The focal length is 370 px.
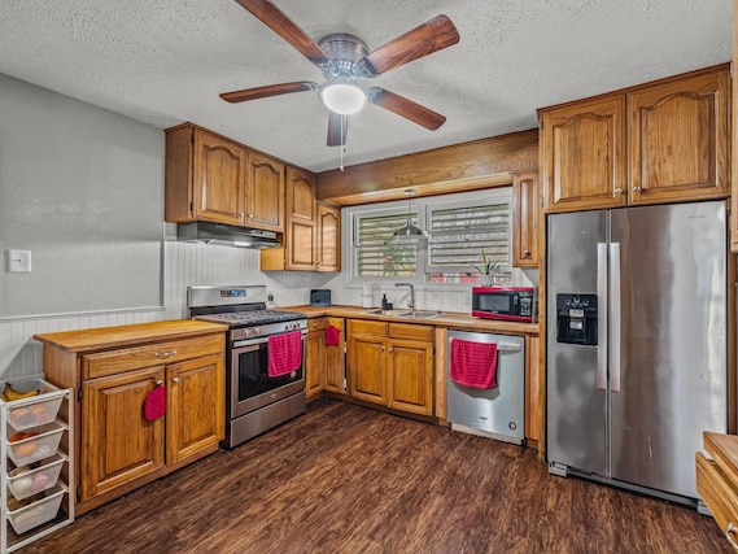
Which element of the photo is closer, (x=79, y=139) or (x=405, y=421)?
(x=79, y=139)

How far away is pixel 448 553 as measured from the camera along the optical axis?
68.6 inches

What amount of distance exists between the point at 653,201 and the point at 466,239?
1.70m

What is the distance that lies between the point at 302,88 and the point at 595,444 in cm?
265

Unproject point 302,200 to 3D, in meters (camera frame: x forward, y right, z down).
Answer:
(3.99, -0.69, -0.81)

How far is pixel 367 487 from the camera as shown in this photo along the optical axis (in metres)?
2.29

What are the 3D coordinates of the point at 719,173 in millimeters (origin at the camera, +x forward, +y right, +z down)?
(1945, 1904, -564)

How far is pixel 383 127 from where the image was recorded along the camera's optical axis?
2.88 metres

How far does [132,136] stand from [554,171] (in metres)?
3.04

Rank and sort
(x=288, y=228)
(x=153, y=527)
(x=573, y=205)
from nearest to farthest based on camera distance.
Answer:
(x=153, y=527) < (x=573, y=205) < (x=288, y=228)

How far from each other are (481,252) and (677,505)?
2.27 metres

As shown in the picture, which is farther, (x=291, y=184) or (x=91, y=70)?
(x=291, y=184)

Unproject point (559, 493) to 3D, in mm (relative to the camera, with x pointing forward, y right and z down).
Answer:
(2192, 1149, 1301)

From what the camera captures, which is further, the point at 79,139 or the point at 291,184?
the point at 291,184

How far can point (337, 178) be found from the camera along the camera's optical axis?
4.00 meters

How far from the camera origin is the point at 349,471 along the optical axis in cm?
247

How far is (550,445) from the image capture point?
7.96ft

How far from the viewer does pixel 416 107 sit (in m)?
1.97

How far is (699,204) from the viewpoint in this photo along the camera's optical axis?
6.56ft

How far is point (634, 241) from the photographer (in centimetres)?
216

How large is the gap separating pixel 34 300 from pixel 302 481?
1.99 m

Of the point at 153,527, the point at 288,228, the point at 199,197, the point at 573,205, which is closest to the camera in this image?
the point at 153,527

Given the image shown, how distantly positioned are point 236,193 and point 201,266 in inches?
28.0
